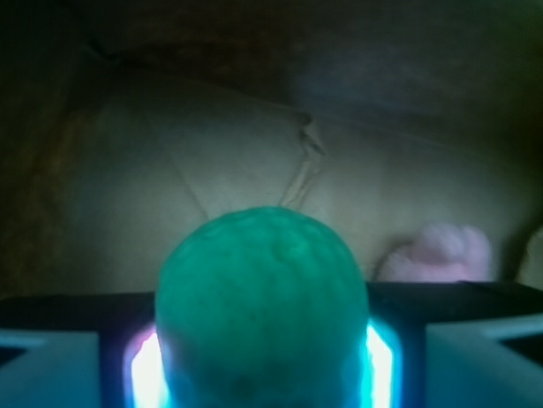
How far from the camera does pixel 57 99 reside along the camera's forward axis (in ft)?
0.356

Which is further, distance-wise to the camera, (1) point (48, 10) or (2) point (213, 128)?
(2) point (213, 128)

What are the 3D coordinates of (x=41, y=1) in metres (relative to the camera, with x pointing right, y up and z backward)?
(-0.064, 0.057, -0.076)

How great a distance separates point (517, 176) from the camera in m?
0.144

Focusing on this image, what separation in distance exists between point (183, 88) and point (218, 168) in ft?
0.132

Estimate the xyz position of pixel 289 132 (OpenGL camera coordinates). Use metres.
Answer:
(0.008, 0.032, -0.139)

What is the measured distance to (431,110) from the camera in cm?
13.6

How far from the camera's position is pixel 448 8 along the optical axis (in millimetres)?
93

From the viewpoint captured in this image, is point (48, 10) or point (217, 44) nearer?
point (48, 10)

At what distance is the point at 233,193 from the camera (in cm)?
13.4

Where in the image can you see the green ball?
(260, 303)

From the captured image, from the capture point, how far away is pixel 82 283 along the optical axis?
0.405ft

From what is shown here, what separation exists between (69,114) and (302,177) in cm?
10.4

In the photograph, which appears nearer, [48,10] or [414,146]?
[48,10]

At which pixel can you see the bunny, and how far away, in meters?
(439, 252), 0.103 meters

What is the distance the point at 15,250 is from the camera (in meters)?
0.115

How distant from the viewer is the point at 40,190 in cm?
12.1

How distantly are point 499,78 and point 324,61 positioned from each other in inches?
2.60

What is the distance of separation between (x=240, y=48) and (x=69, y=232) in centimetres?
10.6
